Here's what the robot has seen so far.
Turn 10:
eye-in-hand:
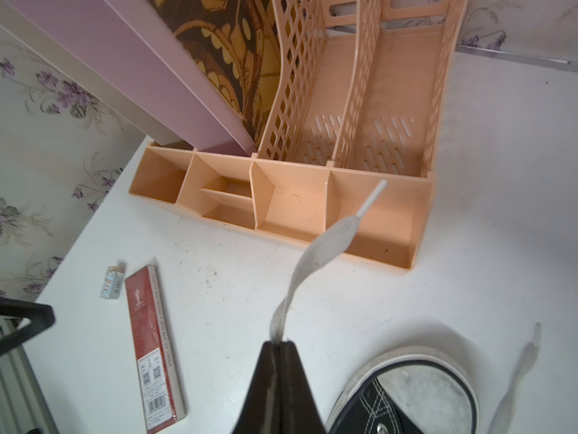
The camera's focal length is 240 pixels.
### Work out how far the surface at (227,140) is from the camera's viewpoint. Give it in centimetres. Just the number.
25.6

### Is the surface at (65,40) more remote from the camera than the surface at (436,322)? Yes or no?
No.

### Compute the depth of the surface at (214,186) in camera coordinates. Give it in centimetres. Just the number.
31.2

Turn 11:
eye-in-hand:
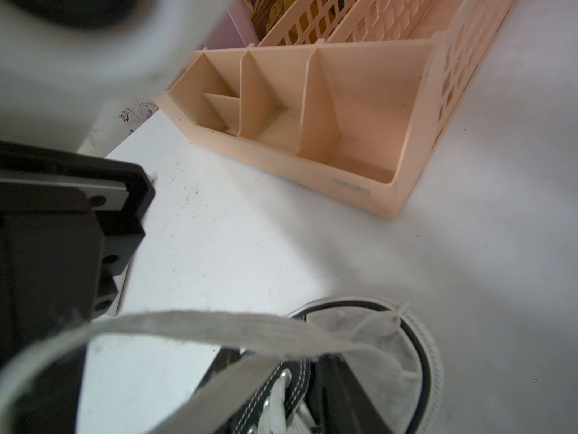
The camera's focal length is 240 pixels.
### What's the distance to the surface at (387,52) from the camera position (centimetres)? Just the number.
15.6

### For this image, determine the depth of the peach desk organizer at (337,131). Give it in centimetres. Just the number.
23.5

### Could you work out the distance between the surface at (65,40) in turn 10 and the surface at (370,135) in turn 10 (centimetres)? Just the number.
30.5

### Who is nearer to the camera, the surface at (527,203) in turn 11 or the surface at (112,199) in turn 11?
surface at (112,199) in turn 11

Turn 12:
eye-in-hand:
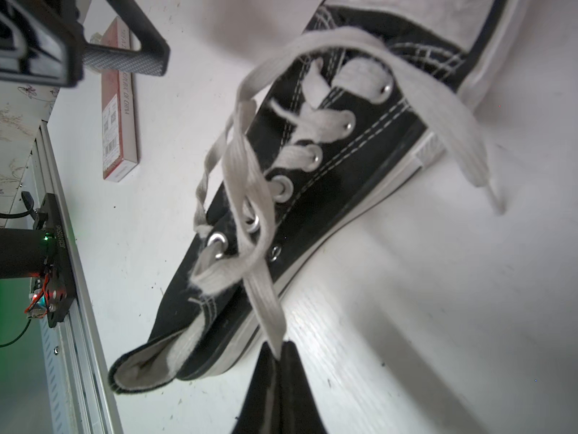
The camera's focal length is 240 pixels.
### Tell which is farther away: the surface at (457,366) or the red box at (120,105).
red box at (120,105)

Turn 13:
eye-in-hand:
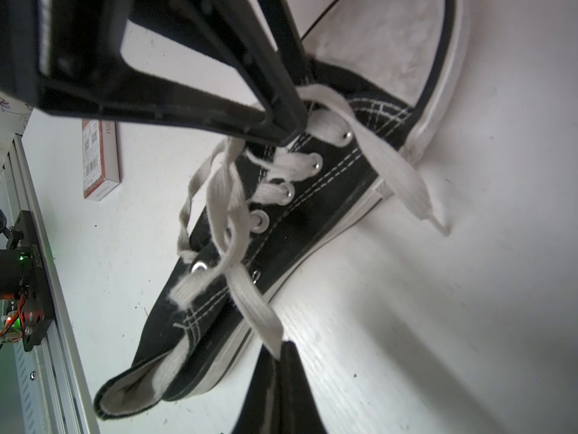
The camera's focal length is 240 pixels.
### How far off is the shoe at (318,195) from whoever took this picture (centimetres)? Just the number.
10.6

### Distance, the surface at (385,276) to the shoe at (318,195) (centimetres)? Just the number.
5.3

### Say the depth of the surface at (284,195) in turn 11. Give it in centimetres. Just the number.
24.8

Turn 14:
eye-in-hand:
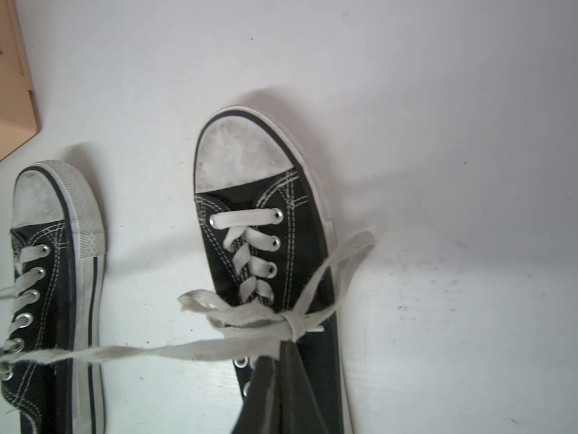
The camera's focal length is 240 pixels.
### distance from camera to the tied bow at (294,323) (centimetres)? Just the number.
12.9

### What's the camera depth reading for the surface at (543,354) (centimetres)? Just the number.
15.0

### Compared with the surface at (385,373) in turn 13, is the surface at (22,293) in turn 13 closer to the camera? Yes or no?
No.

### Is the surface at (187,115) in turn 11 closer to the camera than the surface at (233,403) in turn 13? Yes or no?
No.

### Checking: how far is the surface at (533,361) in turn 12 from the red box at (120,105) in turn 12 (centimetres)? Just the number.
35.1

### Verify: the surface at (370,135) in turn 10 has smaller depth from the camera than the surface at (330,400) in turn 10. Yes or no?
No.

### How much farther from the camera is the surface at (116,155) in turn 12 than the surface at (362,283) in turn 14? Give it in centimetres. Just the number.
7.0

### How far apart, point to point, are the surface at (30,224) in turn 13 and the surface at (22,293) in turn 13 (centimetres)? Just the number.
10.4

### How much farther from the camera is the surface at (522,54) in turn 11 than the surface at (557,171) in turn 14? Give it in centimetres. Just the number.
7.5

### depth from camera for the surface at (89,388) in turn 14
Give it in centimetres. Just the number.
19.7

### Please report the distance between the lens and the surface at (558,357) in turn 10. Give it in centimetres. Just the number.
21.8

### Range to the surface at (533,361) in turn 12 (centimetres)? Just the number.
9.2

